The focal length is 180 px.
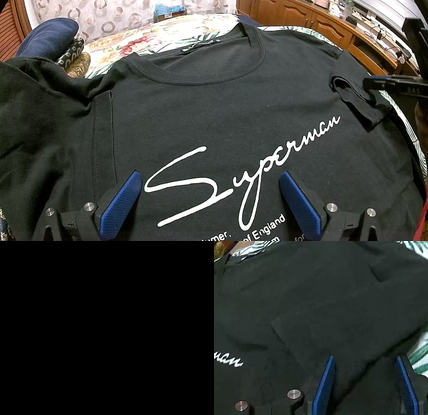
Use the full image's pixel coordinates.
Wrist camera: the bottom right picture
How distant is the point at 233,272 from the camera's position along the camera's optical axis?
1.033ft

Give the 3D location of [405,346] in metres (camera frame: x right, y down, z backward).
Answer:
(0.071, 0.017, -0.146)

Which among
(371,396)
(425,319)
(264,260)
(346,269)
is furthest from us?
(264,260)

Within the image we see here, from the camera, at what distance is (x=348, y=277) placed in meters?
0.203

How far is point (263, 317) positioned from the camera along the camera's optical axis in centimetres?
21.6

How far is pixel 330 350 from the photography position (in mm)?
153

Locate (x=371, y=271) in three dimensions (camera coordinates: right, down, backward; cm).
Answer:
(5.7, -6.6, -20.2)

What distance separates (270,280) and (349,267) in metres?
0.117

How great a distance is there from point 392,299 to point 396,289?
1.3 centimetres

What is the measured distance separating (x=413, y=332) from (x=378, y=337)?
0.109 ft

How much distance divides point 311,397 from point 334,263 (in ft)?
0.588

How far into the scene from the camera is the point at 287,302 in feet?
0.706

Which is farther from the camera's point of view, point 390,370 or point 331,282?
point 331,282

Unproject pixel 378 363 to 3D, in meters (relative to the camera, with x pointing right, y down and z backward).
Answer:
(0.044, 0.028, -0.137)

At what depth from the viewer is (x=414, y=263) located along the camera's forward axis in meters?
0.179

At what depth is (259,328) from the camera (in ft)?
0.682

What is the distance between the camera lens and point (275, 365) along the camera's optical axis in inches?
6.76

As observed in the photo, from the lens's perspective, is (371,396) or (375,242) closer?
(371,396)

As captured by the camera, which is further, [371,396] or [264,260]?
[264,260]

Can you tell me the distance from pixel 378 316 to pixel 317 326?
0.187 feet

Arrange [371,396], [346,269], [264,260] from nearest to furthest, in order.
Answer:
[371,396] → [346,269] → [264,260]

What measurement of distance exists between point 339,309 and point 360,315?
2.2 cm

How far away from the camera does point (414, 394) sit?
75mm
